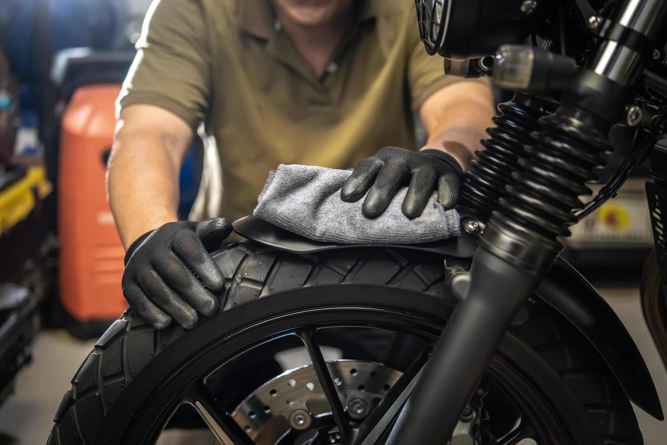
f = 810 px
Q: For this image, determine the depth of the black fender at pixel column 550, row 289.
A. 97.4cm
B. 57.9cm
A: A
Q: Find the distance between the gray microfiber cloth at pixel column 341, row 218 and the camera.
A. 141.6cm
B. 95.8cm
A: B
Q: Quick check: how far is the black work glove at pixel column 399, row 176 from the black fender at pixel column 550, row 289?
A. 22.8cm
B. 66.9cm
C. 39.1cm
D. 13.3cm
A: A
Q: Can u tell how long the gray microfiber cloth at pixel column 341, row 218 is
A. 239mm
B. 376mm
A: A
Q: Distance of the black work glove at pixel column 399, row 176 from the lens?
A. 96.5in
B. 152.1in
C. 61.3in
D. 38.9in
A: D
